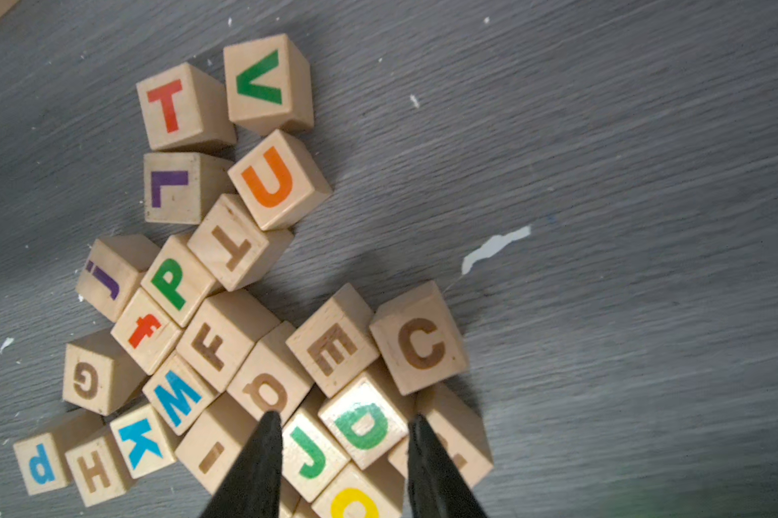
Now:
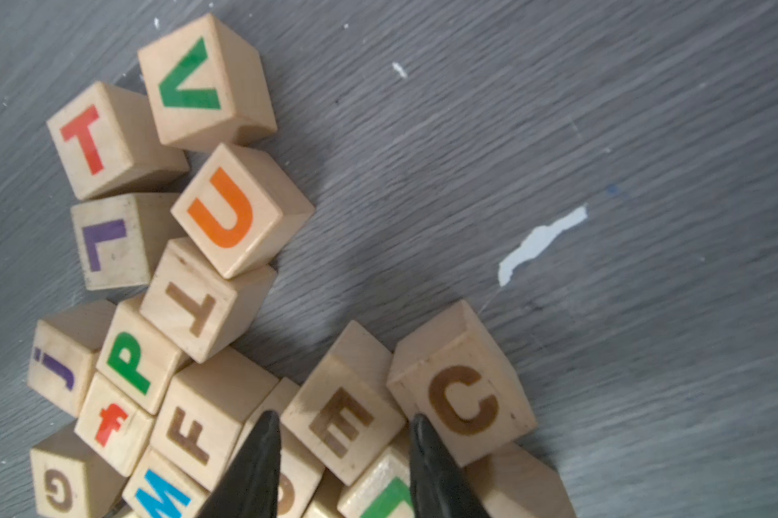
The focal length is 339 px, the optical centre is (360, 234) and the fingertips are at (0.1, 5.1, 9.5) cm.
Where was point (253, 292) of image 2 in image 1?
[277, 246]
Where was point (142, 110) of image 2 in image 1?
[214, 90]
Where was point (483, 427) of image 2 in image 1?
[432, 364]
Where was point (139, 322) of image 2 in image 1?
[185, 252]
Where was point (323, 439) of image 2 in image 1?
[316, 360]
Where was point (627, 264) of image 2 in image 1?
[552, 272]
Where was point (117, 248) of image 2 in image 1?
[178, 192]
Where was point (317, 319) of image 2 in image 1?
[319, 278]
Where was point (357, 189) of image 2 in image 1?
[368, 183]
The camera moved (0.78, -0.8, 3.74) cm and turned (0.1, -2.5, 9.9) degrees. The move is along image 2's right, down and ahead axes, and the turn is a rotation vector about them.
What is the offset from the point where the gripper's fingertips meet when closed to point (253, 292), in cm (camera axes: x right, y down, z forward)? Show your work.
Match in image 1: (277, 246)
Lens distortion: small
Without the rotation = (277, 246) rotated by (-0.1, 2.5, -9.9) degrees = (296, 259)
Disparity in x = 296 − 253 = 43 px
Pixels from centre = 296 − 360 = -64 px
Depth = (focal length × move right − pixels from centre × move ahead) / disparity = (339 × 0.78 − (-64) × 3.74) / 43 = (264.42 − (-239.36)) / 43 = 503.78 / 43 = 11.7 cm
Right of the camera = (x − centre x) × depth / focal length = (253 − 360) × 11.7 / 339 = -3.7 cm
Down from the camera = (y − centre y) × depth / focal length = (292 − 234) × 11.7 / 339 = 2.0 cm
From the fingertips = (right, down, depth) − fingertips = (-3.7, 2.0, 11.7) − (0.1, 5.1, 9.5) = (-3.8, -3.1, 2.2) cm
Between the fingers? no
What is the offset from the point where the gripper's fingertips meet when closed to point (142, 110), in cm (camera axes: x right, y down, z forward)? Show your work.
Match in image 1: (214, 90)
Lens distortion: small
Without the rotation = (214, 90) rotated by (-0.1, 2.5, -9.9) degrees = (209, 119)
Disparity in x = 209 − 142 = 67 px
Pixels from centre = 209 − 360 = -151 px
Depth = (focal length × move right − pixels from centre × move ahead) / disparity = (339 × 0.78 − (-151) × 3.74) / 67 = (264.42 − (-564.74)) / 67 = 829.16 / 67 = 12.4 cm
Right of the camera ≈ -8.0 cm
Down from the camera ≈ -4.3 cm
From the fingertips = (right, down, depth) − fingertips = (-8.0, -4.3, 12.4) − (0.1, 5.1, 9.5) = (-8.1, -9.4, 2.9) cm
Between the fingers? no
